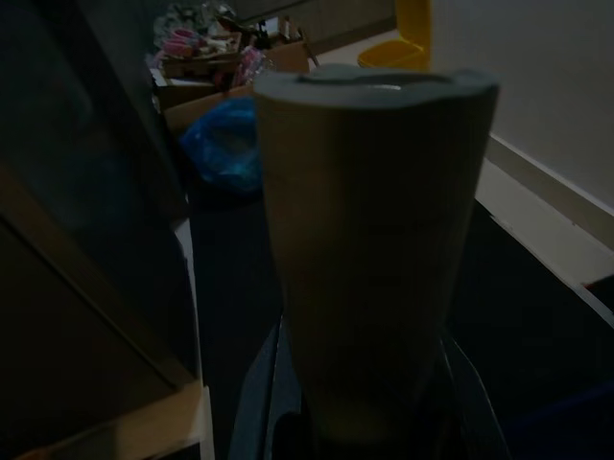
Question: Need depth of point (591, 284) from the camera. Roughly is fine.
Answer: Around 91cm.

Question: Estimate how far from the lens point (288, 154) is. Roughly is fine.
Answer: It's about 6cm away.

Question: For this image, determine the depth of point (352, 282). Roughly is fine.
Answer: Depth: 6cm.

Question: depth from camera for point (599, 308)
Roughly is fine.
Answer: About 86cm.

Question: Distance of point (560, 222) from camera < 45cm? (yes/no)
Answer: no

Question: Measure point (560, 222) to point (599, 308), straight line. Roughly is fine.
Answer: 28cm or so.

